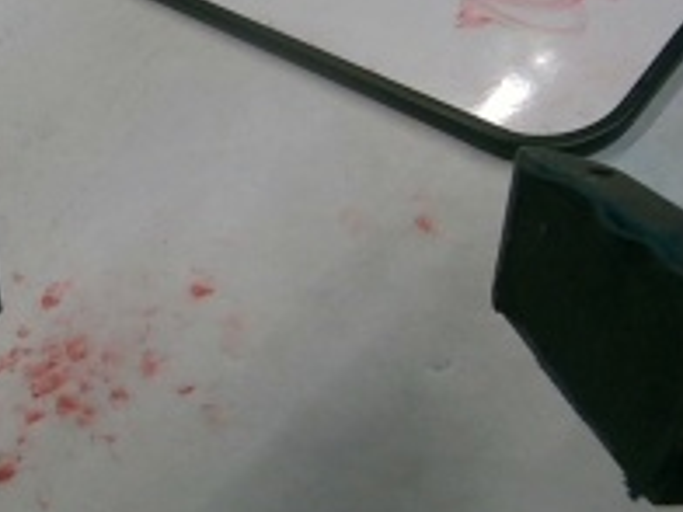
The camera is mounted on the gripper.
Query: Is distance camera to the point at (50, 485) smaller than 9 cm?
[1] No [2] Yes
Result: 1
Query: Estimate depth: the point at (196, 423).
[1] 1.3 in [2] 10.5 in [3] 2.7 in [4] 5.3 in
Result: 4
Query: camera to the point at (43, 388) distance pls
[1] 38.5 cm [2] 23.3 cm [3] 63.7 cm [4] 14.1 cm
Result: 4
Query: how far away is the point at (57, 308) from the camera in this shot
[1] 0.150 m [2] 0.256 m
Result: 1
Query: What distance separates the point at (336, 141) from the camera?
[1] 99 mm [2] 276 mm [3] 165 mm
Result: 3
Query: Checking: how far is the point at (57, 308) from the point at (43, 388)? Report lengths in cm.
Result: 1.8 cm
